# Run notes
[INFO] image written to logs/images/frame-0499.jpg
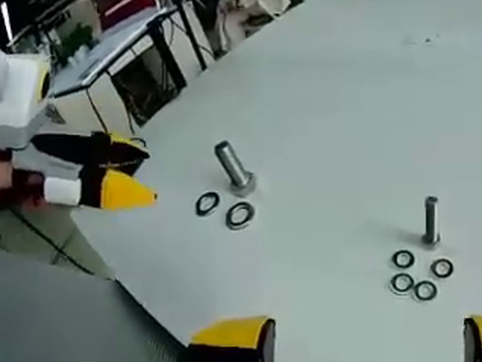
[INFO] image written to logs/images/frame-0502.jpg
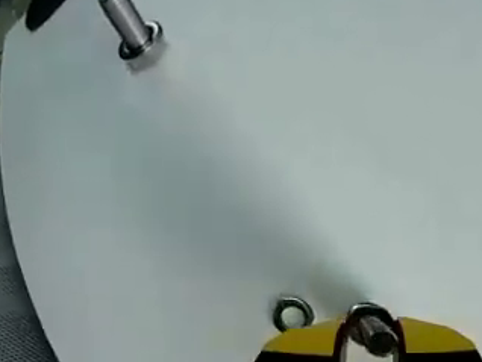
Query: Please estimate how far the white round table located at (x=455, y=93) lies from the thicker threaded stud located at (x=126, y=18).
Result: I'd say 21.6 cm.
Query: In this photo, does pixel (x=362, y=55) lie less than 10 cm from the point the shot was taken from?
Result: no
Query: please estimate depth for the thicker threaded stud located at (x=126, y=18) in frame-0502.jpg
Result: The camera is 18.8 cm from the thicker threaded stud located at (x=126, y=18) in frame-0502.jpg.
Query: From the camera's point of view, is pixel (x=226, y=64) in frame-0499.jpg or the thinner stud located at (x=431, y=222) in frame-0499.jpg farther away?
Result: Pixel (x=226, y=64) in frame-0499.jpg sits farther back.
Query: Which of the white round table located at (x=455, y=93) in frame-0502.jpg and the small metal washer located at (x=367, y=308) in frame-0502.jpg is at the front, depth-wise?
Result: The small metal washer is nearer the lens.
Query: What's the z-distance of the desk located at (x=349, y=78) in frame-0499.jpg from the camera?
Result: It's roughly 46.8 cm from the lens.
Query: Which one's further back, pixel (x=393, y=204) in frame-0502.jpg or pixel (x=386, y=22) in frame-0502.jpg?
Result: Pixel (x=386, y=22) in frame-0502.jpg is further.
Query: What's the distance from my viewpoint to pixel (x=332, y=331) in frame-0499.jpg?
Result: Somewhere near 22.7 cm.
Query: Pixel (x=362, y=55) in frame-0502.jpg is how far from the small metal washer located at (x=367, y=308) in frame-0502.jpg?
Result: It's about 14.6 cm.
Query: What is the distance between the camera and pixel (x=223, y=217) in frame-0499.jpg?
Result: Estimated at 37.2 cm.
